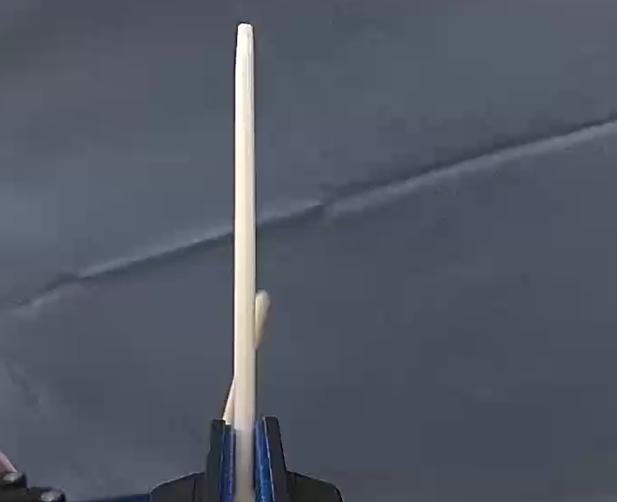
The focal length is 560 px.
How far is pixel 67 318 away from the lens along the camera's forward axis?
434mm

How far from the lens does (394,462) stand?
38.7 centimetres

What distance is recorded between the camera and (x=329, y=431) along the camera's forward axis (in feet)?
1.288

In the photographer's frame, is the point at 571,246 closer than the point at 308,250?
Yes

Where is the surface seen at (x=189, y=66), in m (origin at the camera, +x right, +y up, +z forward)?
(-0.065, 0.106, 0.301)

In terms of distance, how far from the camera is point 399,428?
369mm

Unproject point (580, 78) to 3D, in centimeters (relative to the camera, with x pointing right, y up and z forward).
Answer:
(13.2, 8.4, 23.5)

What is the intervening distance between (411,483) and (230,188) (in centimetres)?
25.5

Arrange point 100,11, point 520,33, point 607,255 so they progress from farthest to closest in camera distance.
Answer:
point 100,11
point 607,255
point 520,33

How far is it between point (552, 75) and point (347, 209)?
13.3 centimetres

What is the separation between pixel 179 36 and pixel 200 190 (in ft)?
0.310

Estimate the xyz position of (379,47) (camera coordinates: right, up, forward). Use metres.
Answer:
(0.037, 0.101, 0.264)

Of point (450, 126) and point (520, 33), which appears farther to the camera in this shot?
point (450, 126)

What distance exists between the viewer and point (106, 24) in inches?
11.98

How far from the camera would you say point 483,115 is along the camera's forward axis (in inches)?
10.26

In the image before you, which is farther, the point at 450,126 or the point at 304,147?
the point at 304,147

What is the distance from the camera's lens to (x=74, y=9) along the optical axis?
1.001 feet

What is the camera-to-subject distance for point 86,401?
19.10 inches

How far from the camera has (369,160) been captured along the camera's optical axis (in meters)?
0.292

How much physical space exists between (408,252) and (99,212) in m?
0.212

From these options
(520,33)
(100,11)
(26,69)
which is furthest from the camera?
(26,69)

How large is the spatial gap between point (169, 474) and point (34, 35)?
16.04 inches

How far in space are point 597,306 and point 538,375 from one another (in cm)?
5.9
